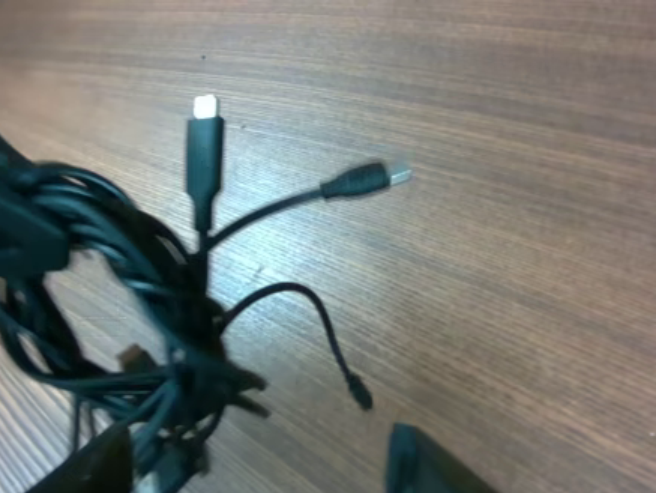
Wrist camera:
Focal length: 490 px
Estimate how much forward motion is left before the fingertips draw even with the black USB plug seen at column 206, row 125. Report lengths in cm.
8.0 cm forward.

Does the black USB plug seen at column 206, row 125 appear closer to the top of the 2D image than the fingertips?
Yes.

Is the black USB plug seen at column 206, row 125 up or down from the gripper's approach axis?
For pointing at the black USB plug seen at column 206, row 125, the required vertical shift in gripper coordinates is up.

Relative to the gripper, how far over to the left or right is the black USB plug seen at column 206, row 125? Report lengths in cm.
For the black USB plug seen at column 206, row 125: 1.9 cm to the left.

